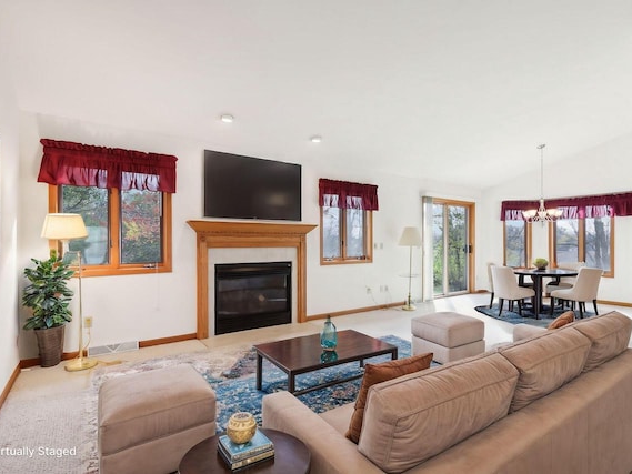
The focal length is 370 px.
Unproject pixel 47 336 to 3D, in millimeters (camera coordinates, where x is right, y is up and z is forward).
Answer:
(-2495, -930, 3528)

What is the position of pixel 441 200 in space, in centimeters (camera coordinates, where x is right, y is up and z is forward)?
(255, 74, 737)

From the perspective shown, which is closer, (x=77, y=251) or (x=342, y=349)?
(x=342, y=349)

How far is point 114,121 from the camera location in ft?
13.1

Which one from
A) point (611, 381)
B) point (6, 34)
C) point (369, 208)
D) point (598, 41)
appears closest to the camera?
point (611, 381)

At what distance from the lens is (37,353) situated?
368cm

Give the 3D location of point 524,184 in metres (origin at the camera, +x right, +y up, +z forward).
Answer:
(4.38, 1.09, 7.54)

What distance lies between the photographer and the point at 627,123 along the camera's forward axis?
18.3 feet

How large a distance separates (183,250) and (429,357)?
364 cm

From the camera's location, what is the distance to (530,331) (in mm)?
2686

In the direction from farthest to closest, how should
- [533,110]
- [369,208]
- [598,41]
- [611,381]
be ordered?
[369,208]
[533,110]
[598,41]
[611,381]

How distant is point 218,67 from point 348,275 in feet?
12.2

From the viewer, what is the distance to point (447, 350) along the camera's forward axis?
324cm

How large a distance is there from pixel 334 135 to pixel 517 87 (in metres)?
2.15

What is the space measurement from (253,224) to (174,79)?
199cm

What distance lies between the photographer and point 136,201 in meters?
4.27

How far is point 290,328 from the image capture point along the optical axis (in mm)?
5049

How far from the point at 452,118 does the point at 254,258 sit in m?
3.12

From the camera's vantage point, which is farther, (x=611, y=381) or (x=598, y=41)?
(x=598, y=41)

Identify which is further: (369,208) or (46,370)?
(369,208)

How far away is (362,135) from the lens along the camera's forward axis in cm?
485

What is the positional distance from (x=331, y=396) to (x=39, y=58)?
351cm

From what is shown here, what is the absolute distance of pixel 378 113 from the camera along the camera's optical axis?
4314 millimetres
